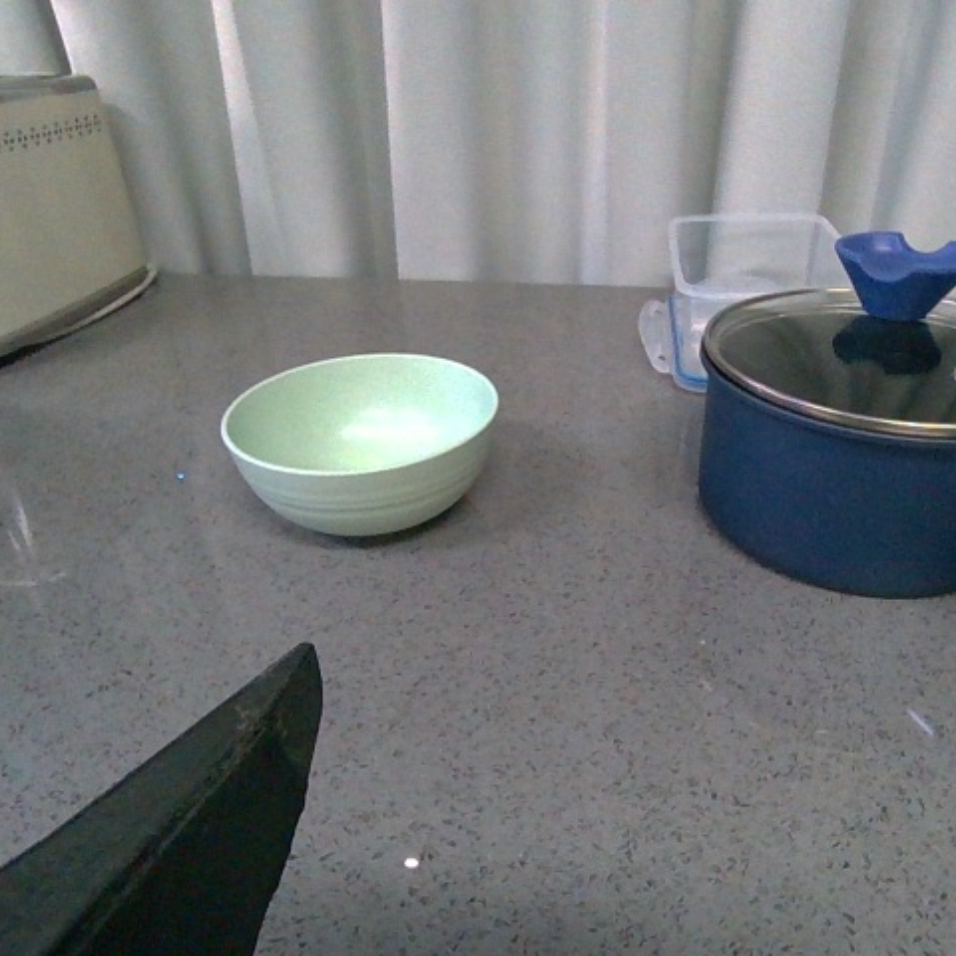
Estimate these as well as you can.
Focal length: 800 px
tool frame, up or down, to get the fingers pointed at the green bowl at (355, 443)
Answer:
It's down.
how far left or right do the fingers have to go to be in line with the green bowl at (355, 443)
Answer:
It's 12.9 cm left.
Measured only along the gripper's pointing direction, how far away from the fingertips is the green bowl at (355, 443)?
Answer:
Around 32.7 cm to go.
